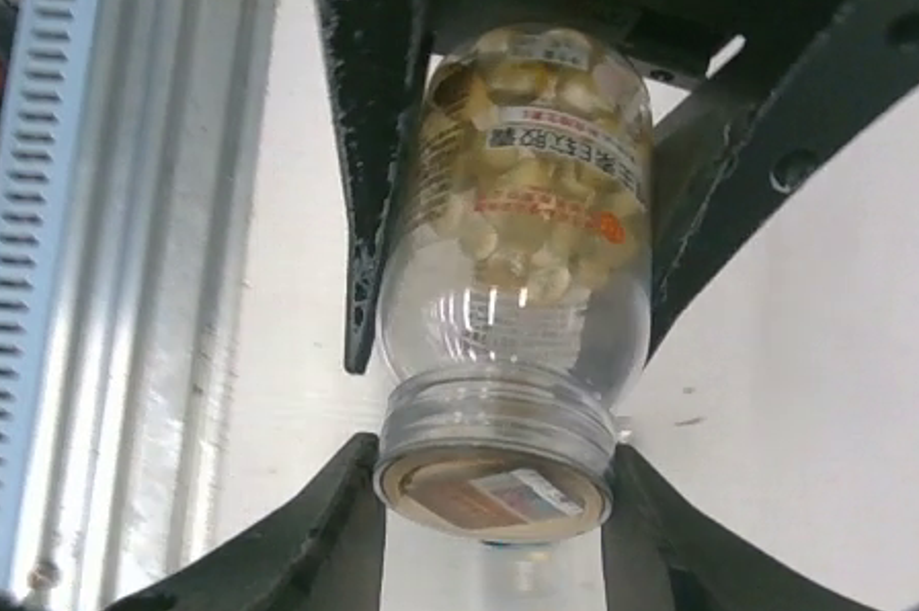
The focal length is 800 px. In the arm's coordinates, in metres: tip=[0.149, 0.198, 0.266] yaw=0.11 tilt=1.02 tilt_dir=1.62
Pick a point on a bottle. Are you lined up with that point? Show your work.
Bottle: pixel (513, 296)
Going straight down, the gripper lands at: (498, 459)
Offset right in the image ≈ 0.001 m
Offset up in the image ≈ 0.025 m
Image right, in the arm's axes = (cos(yaw), sin(yaw)) = (cos(0.11), sin(0.11)) = (0.994, 0.110)
Image up, in the arm's axes = (-sin(yaw), cos(yaw)) = (-0.110, 0.994)
Move = offset right · image right + offset up · image up = 0.001 · (0.994, 0.110) + 0.025 · (-0.110, 0.994) = (-0.002, 0.025) m
New position = tip + move = (0.149, 0.198) + (-0.002, 0.025) = (0.147, 0.223) m
Distance to move = √((-0.002)² + 0.025²) = 0.025 m
Lined up (within 0.02 m)? 0.025 ≥ 0.02, so no
